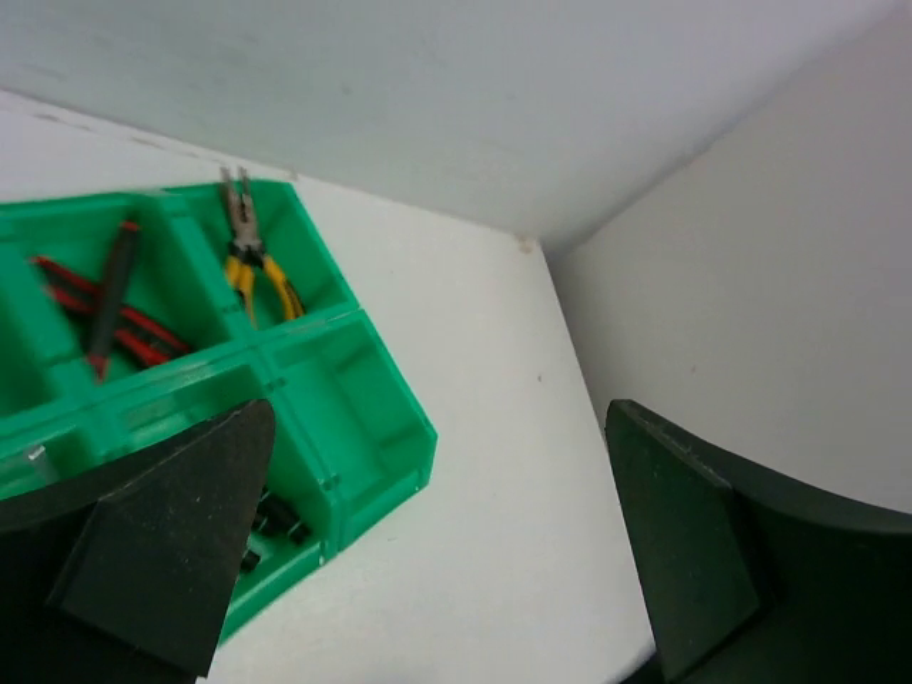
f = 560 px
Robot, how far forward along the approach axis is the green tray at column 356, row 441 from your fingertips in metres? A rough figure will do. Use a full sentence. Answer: Depth-wise, along the approach, the green tray lies in front of the fingers by 0.19 m.
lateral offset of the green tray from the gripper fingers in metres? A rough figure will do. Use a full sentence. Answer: The left/right gap between the gripper fingers and the green tray measures 0.09 m left.
